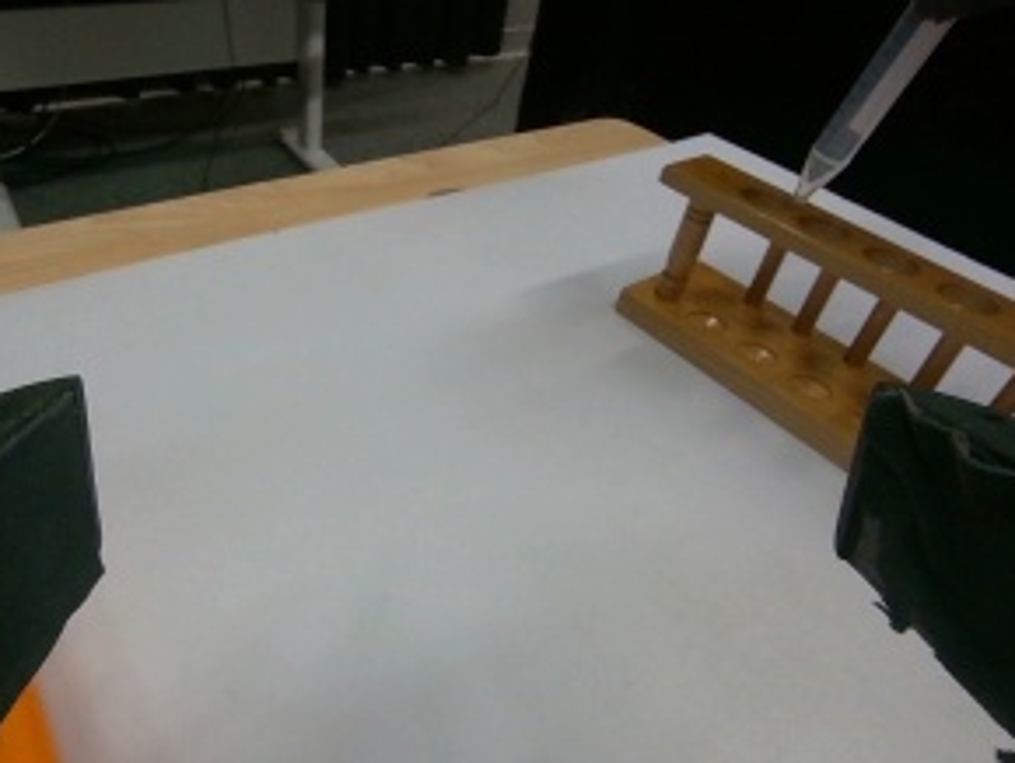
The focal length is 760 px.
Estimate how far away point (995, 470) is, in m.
0.067
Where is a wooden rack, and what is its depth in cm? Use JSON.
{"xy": [799, 372], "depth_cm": 36.3}
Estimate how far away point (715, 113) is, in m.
1.169
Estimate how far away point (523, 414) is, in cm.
34.3
